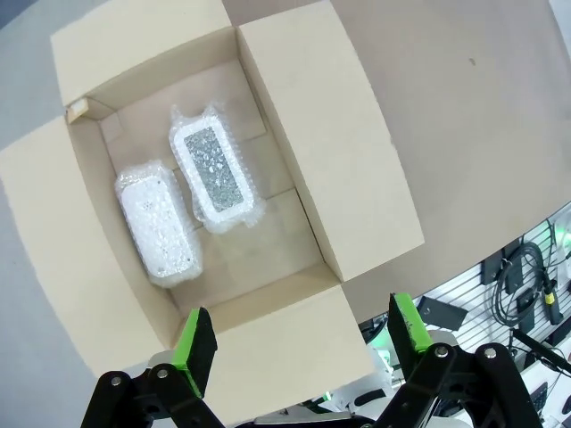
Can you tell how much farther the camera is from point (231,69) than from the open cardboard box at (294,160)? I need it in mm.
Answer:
60 mm
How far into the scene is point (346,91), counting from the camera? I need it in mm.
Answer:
363 mm
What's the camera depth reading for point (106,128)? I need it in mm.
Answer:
438 mm
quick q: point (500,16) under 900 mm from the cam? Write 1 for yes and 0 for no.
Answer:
1
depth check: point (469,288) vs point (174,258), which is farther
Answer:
point (469,288)
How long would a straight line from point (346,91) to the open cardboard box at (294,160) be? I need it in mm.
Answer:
106 mm
